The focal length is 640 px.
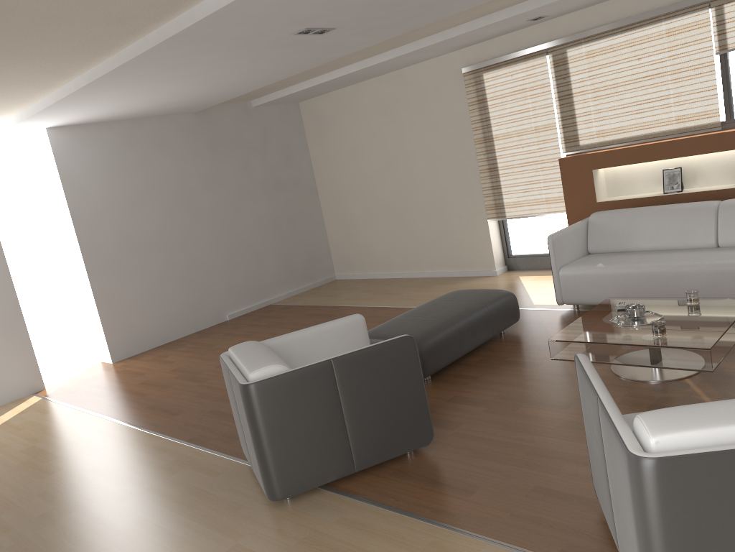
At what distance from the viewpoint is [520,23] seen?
5.94 metres

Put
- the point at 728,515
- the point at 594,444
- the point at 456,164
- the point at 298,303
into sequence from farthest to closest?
the point at 298,303 > the point at 456,164 > the point at 594,444 > the point at 728,515

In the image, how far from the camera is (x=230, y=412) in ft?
15.0

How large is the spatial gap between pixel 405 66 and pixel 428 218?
1787mm

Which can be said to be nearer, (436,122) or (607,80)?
(607,80)

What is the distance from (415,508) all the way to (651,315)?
6.54 feet

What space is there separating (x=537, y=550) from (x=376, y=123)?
6.23 meters

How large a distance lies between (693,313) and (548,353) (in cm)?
102

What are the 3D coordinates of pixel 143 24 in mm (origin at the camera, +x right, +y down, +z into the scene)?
(-1317, -1482, 3750)

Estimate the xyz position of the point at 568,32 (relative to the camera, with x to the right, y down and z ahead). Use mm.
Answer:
(1900, -2292, 6006)

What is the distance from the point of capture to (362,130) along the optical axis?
318 inches

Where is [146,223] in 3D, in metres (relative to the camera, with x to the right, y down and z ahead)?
(-2.48, -0.59, 7.12)

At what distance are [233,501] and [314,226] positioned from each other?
5.90 m

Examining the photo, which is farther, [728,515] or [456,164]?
[456,164]

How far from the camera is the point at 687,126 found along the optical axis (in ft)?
18.1

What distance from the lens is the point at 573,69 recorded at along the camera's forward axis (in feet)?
19.8

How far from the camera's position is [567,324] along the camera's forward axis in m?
5.02

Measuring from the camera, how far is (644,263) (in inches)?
191

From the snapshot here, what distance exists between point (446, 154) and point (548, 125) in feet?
4.31

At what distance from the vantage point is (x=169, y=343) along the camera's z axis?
7.25 meters

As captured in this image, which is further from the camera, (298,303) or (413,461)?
(298,303)

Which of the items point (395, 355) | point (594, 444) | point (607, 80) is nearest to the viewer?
point (594, 444)

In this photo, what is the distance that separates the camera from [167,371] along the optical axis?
606 cm
